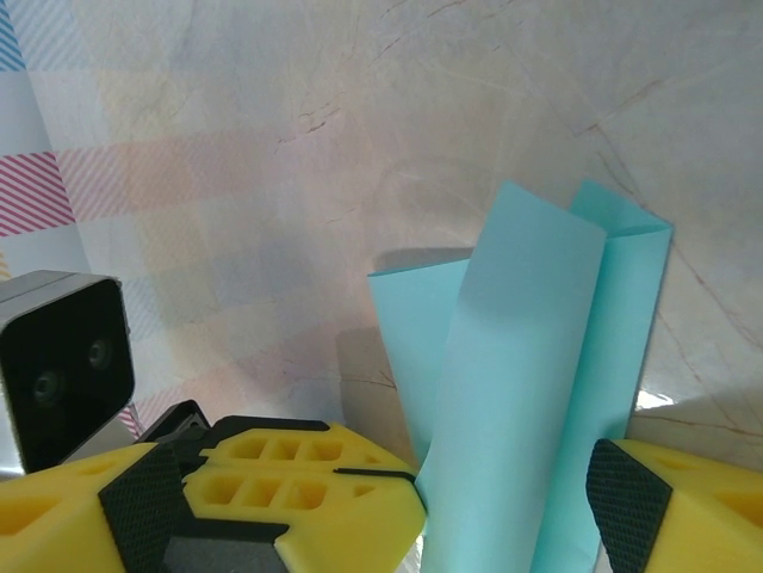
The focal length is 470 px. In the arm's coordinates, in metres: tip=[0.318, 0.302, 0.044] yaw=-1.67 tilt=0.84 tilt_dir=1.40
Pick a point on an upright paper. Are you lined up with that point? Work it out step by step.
Upright paper: at (526, 393)
Where the gripper would land if lowered vertically: (445, 423)
Gap right in the picture ≈ 0.017 m
Gap up in the picture ≈ 0.016 m
Picture right, in the arm's axes = (cos(yaw), sin(yaw)) = (cos(-1.67), sin(-1.67)) = (-0.099, -0.995)
Picture up, in the arm's axes = (-sin(yaw), cos(yaw)) = (0.995, -0.099)
Move = gap right · picture right + gap up · picture up = 0.017 · (-0.099, -0.995) + 0.016 · (0.995, -0.099) = (0.014, -0.018) m
Target = tip + move = (0.318, 0.302) + (0.014, -0.018) = (0.332, 0.284) m
Length of the move = √(0.014² + (-0.018)²) = 0.023 m
Lined up (within 0.02 m)? 0.023 ≥ 0.02, so no
